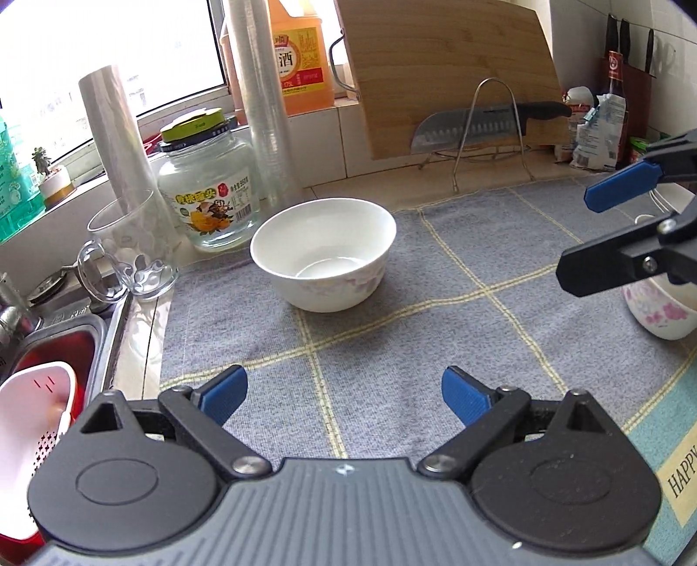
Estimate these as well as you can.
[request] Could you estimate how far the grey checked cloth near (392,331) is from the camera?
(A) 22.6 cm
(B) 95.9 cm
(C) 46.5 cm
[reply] (A)
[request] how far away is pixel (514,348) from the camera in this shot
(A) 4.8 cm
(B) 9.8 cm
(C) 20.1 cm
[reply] (C)
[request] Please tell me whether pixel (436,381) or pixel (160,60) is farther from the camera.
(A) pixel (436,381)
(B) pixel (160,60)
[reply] (B)
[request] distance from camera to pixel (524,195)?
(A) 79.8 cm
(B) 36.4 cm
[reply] (B)
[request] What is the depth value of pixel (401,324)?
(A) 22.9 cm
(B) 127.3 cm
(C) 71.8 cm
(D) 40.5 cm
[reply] (A)
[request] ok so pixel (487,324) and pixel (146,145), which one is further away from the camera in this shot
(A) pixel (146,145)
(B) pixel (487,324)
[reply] (A)
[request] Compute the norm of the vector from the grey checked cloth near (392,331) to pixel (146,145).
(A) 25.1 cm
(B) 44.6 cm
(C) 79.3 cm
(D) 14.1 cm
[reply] (B)
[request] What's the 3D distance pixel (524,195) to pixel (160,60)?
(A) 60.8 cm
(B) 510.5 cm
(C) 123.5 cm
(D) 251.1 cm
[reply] (A)
